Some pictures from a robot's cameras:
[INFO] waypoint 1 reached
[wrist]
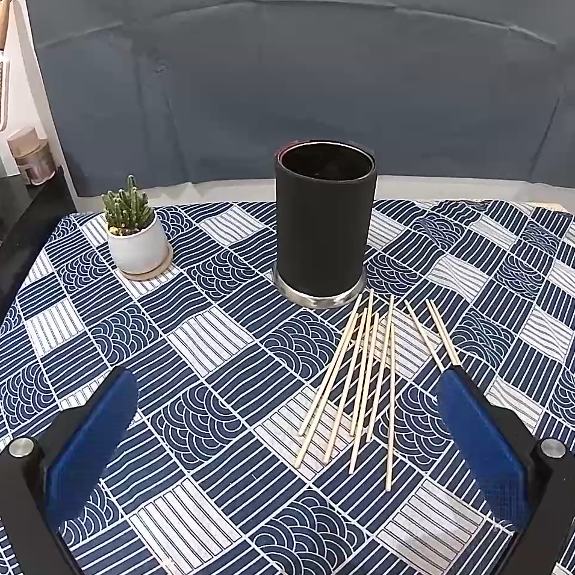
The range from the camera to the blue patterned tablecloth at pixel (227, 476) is 0.289 meters.
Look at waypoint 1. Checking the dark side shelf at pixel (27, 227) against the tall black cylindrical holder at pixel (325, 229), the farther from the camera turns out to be the dark side shelf.
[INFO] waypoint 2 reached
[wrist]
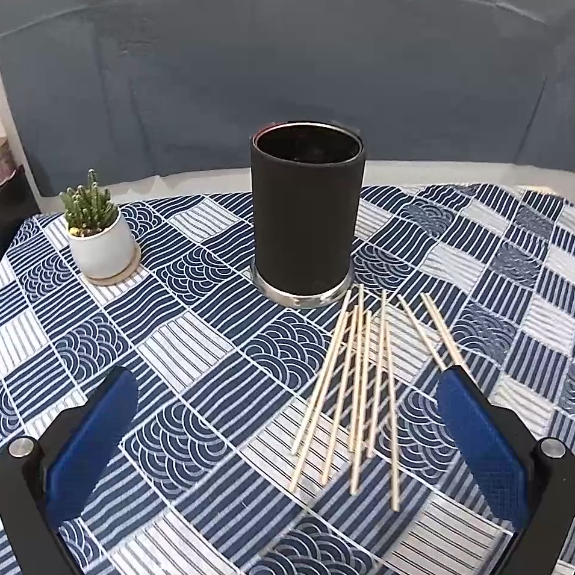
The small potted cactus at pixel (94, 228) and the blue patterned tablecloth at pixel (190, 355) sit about 0.183 meters from each other.
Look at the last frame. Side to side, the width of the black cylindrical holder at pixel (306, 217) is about 0.100 meters.
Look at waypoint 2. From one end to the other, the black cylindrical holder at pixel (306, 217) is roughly 0.199 meters.
